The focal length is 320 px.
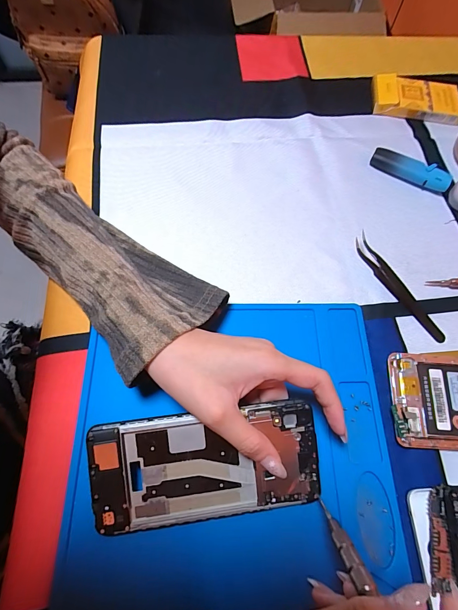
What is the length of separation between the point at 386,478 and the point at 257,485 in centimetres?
9.6

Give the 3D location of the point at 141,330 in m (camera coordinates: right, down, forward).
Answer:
(-0.056, 0.017, 0.208)

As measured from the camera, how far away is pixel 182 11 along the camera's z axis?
817mm

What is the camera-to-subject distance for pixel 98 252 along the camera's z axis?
0.774 feet

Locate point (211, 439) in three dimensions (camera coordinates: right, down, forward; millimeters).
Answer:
(-12, 92, 213)

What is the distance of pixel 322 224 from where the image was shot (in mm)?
319

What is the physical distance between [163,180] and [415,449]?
336mm

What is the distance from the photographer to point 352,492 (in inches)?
8.76

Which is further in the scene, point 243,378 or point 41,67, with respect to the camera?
point 41,67

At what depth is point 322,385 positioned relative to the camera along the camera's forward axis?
20.7 centimetres

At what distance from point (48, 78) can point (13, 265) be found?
2.196 ft

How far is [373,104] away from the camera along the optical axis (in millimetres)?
381

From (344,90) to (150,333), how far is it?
39.3 centimetres

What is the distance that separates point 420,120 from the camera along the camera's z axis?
0.386 meters

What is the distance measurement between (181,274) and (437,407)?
0.230 m

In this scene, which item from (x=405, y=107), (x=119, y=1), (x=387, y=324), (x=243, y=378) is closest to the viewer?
(x=243, y=378)

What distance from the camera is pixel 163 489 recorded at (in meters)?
0.210

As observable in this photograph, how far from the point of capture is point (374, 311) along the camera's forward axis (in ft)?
0.925

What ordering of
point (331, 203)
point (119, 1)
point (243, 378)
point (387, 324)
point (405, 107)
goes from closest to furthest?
point (243, 378), point (387, 324), point (331, 203), point (405, 107), point (119, 1)

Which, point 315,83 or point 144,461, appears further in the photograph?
point 315,83

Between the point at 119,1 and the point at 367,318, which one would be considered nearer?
the point at 367,318

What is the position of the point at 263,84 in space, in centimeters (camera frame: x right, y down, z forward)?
(4.2, -27.3, 40.9)

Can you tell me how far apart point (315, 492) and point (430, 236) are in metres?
0.262
